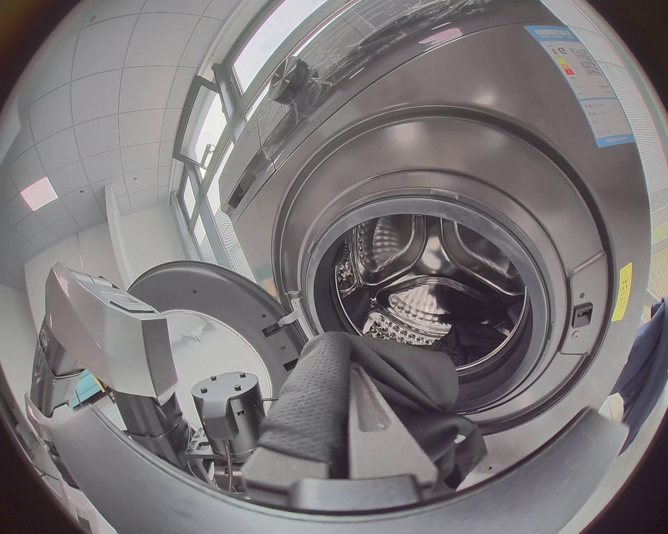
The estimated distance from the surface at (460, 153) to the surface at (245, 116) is 191.7 cm.
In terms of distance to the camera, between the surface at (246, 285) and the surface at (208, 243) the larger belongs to the surface at (208, 243).
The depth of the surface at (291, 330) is 30.8 cm.
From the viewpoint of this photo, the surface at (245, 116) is 123.2 cm away.
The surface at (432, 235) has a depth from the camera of 39.1 cm.
